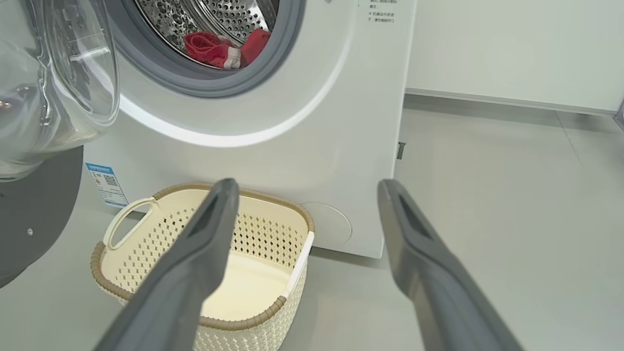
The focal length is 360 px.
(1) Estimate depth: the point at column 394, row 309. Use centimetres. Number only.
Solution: 55.4
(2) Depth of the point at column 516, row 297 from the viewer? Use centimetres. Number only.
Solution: 57.3
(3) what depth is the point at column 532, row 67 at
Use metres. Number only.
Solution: 0.899
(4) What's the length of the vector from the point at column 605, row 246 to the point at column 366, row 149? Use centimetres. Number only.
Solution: 51.7
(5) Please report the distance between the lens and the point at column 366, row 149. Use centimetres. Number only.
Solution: 46.9
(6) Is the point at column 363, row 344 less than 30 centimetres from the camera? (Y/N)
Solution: N.
